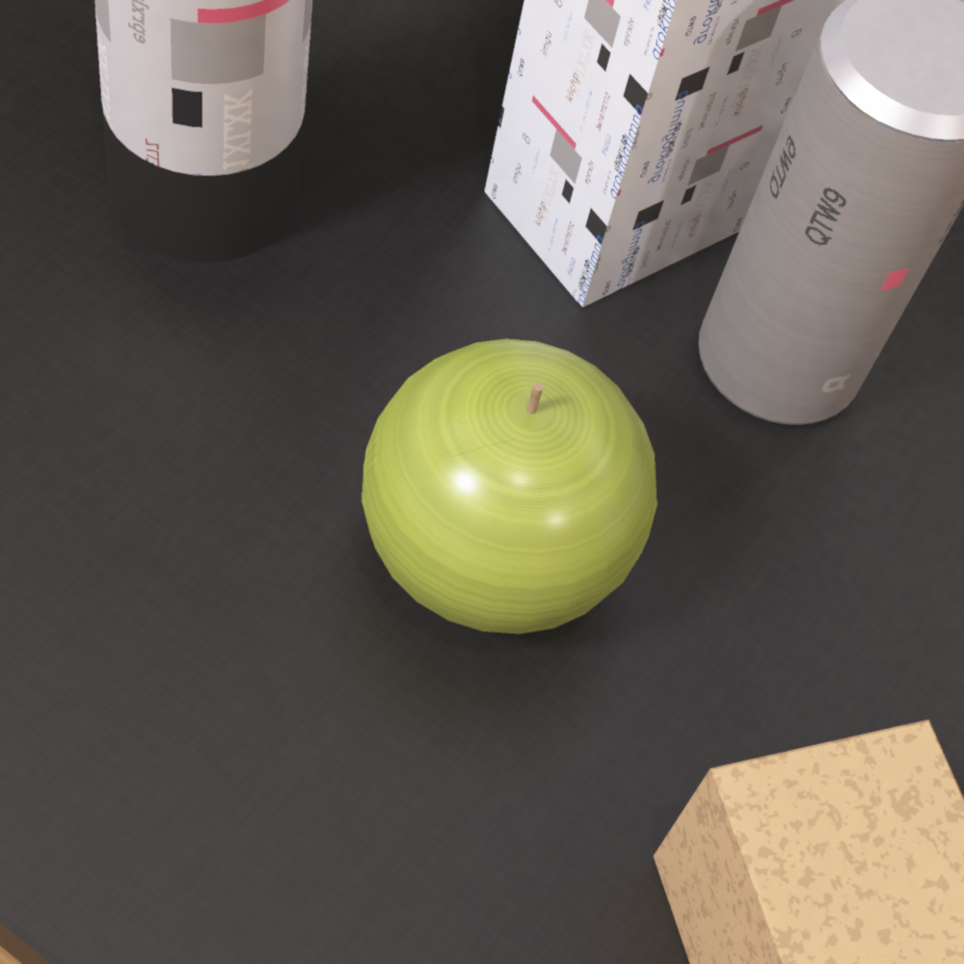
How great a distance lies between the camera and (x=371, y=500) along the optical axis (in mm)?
442

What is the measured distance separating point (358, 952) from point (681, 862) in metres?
0.083

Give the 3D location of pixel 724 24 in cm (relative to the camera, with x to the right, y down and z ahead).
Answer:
(6.5, -12.3, 45.6)

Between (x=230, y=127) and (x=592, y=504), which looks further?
(x=230, y=127)

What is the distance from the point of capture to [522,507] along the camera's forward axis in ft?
1.375

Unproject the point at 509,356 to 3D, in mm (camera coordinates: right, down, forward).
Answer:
(7, -33, 440)

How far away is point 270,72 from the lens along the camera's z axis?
0.471 meters

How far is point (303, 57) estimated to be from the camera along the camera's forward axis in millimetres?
485

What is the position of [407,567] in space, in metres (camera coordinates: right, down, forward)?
(-0.019, 0.022, 0.437)

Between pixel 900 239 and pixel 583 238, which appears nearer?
pixel 900 239

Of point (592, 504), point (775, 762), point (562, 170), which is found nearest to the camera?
point (775, 762)

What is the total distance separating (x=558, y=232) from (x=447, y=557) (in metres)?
0.147

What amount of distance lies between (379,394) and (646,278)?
10.1 centimetres

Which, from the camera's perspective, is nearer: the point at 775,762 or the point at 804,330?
the point at 775,762

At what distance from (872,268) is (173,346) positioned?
206 millimetres

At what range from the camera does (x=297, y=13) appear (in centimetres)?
46.4

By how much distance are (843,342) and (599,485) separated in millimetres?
105

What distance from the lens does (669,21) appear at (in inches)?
17.28

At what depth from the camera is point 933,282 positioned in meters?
0.567

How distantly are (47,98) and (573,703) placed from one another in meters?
0.265

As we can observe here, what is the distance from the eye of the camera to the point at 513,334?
1.743 ft

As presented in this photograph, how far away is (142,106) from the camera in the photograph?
47.7cm

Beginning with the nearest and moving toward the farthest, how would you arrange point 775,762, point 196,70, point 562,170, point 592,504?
1. point 775,762
2. point 592,504
3. point 196,70
4. point 562,170
